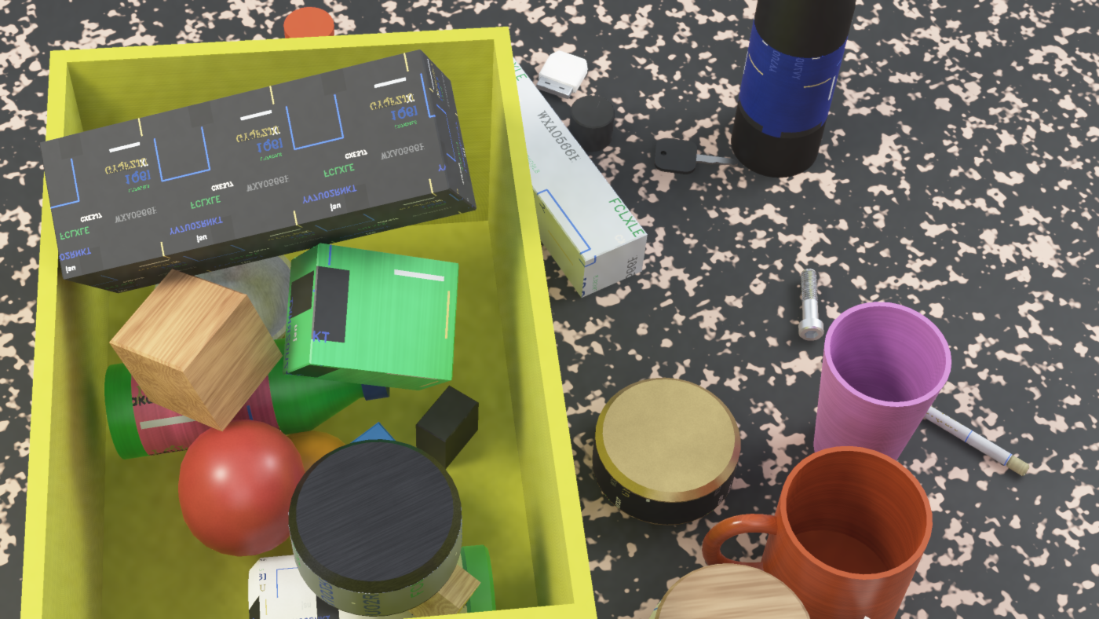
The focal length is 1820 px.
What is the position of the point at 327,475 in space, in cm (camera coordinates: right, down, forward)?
(-11.0, 8.2, 90.2)

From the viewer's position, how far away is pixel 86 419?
39.48 inches

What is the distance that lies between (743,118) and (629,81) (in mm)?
103

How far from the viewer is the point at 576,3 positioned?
1309 mm

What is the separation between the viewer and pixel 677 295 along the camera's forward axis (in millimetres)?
1159

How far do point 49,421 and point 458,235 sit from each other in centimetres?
36.0

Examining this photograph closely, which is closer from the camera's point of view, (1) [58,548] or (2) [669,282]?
(1) [58,548]

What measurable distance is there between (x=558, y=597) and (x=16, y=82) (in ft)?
1.891

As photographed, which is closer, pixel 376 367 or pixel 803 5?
pixel 376 367

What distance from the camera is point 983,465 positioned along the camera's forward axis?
1095 mm

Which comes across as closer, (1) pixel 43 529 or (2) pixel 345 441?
(1) pixel 43 529

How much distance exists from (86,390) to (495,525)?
9.57 inches

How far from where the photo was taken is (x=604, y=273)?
1146mm

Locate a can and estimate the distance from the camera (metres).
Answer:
(666, 451), 1.049 metres

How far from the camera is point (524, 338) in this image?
99.0cm

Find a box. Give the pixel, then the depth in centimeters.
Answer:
[370, 318], 96.1 centimeters

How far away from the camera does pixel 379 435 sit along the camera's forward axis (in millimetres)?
980

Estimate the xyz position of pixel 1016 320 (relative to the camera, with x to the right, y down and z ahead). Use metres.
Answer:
(0.298, 0.007, 1.160)

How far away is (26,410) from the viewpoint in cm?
108.6
